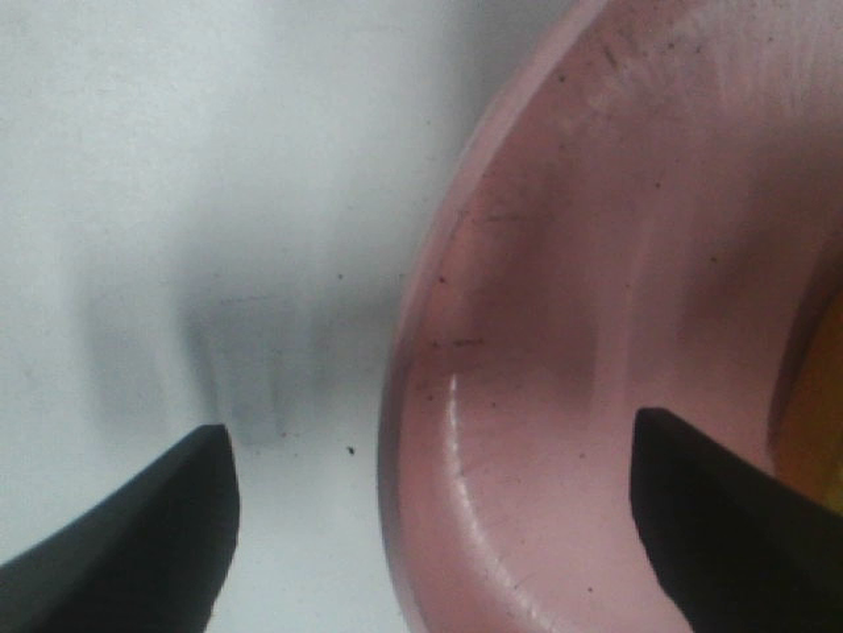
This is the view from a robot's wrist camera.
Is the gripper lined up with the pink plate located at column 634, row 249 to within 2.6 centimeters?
no

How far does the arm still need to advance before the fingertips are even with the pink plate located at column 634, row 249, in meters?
0.020 meters

